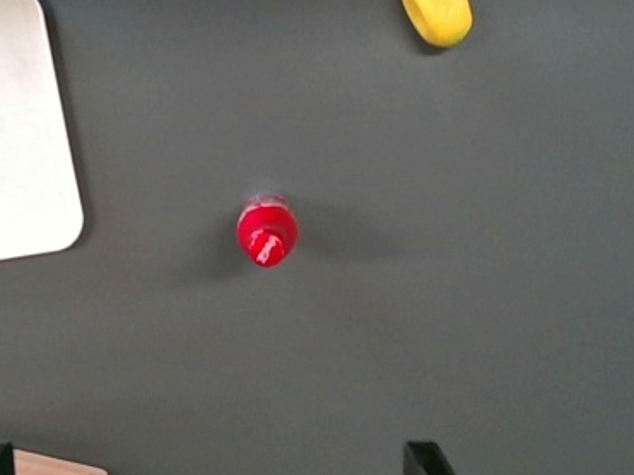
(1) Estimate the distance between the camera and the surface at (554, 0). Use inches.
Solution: 25.9 inches
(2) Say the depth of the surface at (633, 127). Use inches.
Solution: 27.0 inches
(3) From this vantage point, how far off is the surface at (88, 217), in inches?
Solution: 25.3 inches
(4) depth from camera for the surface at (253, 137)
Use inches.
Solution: 25.5 inches
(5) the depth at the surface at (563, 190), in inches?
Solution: 27.1 inches
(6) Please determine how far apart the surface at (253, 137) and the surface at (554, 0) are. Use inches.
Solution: 12.5 inches
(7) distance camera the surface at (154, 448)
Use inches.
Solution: 27.1 inches
